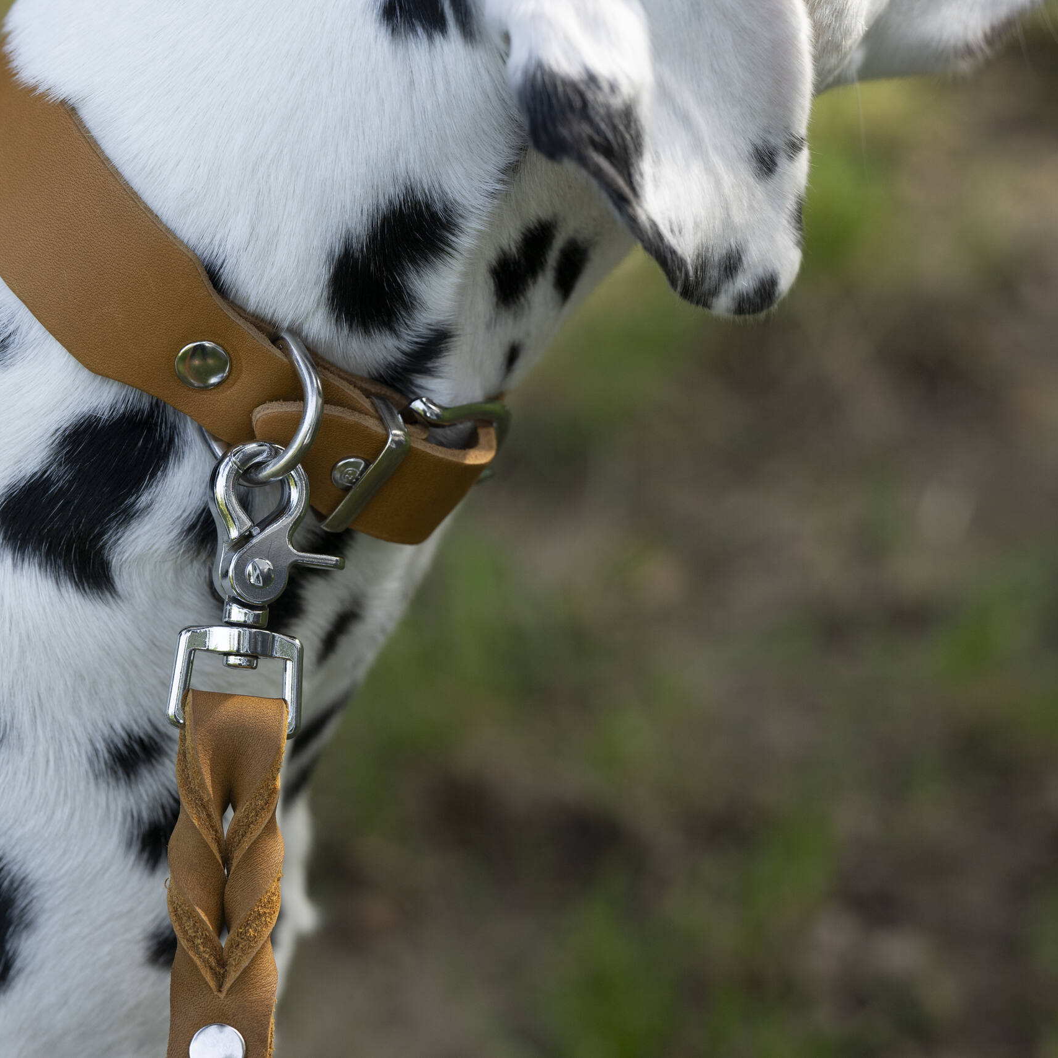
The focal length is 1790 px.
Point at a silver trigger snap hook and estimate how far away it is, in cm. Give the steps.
Pixel: (260, 541)
Edges: (251, 441), (264, 608)
Size in pixels = √((264 - 251)² + (608 - 441)²) = 168 px
Real size ≈ 3.8 cm
Distance = focal length · real size / size in pixels = 1790 · 3.8 / 168 = 40.5 cm
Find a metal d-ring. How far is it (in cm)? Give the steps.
Pixel: (304, 424)
Edges: (279, 480), (302, 343)
Size in pixels = √((302 - 279)² + (480 - 343)²) = 139 px
Real size ≈ 3.1 cm
Distance = focal length · real size / size in pixels = 1790 · 3.1 / 139 = 39.9 cm
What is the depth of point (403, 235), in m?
0.411
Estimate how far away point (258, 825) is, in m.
0.412
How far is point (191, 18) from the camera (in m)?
0.406
